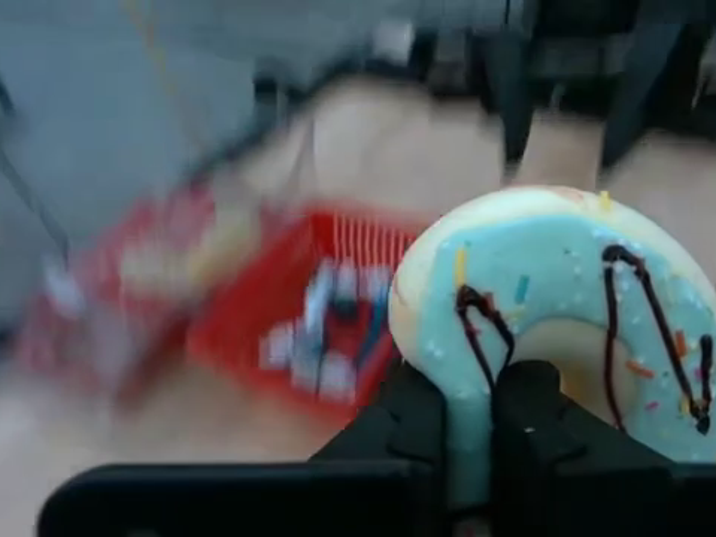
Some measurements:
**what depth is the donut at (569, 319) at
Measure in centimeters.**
About 8.5 cm from the camera.

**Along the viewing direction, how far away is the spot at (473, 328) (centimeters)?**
8.3 cm.

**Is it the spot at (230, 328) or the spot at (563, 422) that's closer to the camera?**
Going with the spot at (563, 422).

